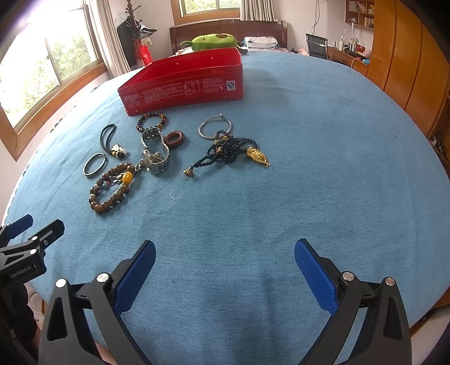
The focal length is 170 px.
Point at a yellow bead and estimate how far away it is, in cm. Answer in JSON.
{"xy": [127, 178], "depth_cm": 18.7}
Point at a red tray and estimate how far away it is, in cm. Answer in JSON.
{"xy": [210, 75], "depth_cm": 24.2}
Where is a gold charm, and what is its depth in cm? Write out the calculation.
Pixel: (253, 154)
Edges: (247, 148), (269, 165)
Apparent span = sqrt((269 - 247)**2 + (165 - 148)**2) = 28 px
True span ~ 3.2 cm
Distance from the camera = focal length * true span / apparent span = 170 * 3.2 / 28 = 19.4 cm
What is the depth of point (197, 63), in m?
0.39
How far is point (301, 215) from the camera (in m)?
0.15
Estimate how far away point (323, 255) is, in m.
0.13
